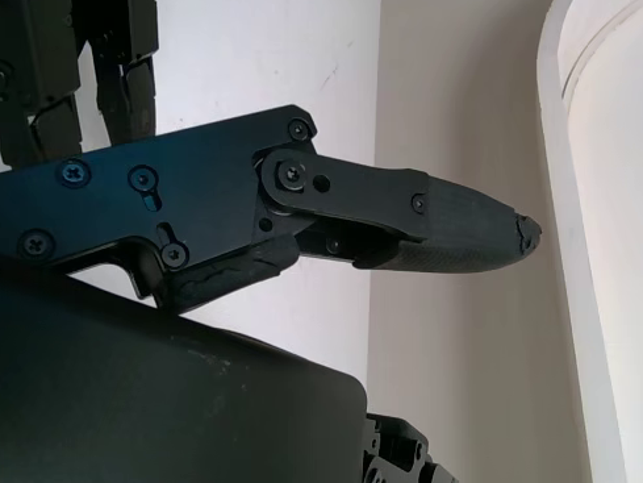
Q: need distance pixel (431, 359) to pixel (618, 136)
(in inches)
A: 17 inches
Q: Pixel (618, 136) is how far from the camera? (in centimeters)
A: 78 centimeters
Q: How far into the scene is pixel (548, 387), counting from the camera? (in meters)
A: 0.70 meters
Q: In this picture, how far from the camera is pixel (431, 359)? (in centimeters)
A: 77 centimeters
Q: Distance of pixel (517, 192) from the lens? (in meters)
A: 0.81 meters
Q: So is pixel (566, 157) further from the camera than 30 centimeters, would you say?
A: yes
